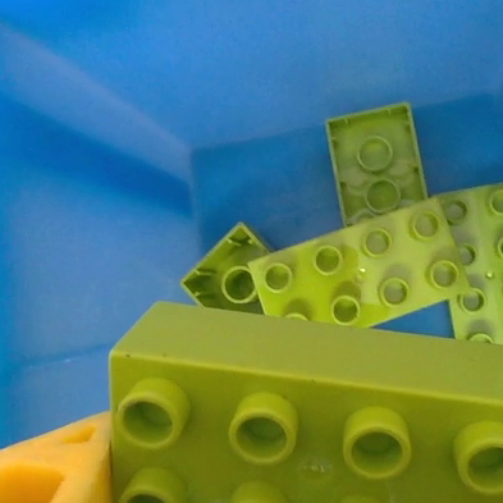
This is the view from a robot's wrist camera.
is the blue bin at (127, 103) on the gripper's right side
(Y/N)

N

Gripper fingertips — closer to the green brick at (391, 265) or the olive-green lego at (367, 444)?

Looks like the olive-green lego.

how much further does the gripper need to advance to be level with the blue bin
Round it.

Estimated 3 inches.

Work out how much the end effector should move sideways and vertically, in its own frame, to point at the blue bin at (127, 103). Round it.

Go 2 inches left and 2 inches up.

